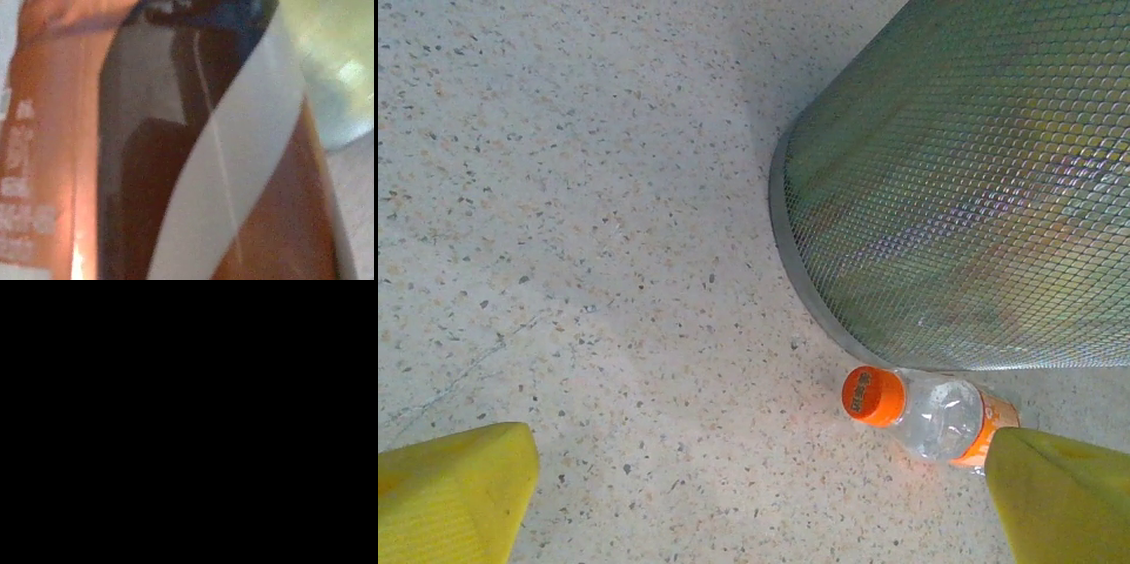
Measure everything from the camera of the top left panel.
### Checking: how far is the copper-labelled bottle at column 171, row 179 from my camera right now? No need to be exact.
About 0.05 m.

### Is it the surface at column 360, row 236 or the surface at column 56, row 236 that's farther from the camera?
My answer is the surface at column 360, row 236.

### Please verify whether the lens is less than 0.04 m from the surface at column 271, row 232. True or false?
false

